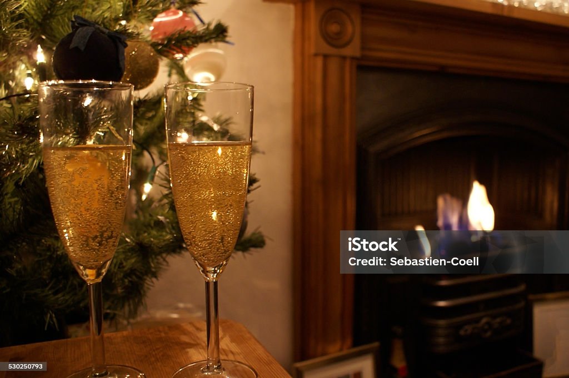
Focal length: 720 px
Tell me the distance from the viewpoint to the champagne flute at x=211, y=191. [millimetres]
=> The depth is 572 millimetres.
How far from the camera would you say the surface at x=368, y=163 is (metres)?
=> Its depth is about 1.379 metres.
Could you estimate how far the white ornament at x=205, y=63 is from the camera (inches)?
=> It's roughly 42.6 inches from the lens.
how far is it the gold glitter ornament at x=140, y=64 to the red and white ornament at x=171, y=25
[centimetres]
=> Somewhere around 17.8 centimetres.
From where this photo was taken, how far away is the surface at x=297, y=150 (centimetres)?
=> Looks like 132.6 centimetres.
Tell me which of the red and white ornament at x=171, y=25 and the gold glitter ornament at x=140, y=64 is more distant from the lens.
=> The red and white ornament, it's more distant.
